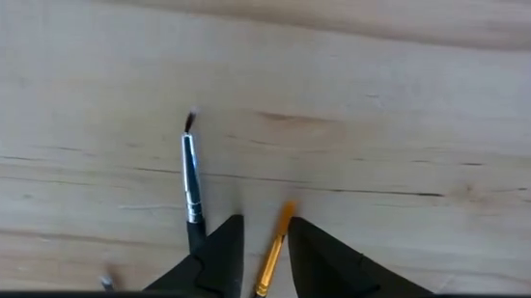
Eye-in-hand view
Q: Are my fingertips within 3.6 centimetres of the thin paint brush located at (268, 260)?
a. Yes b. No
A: a
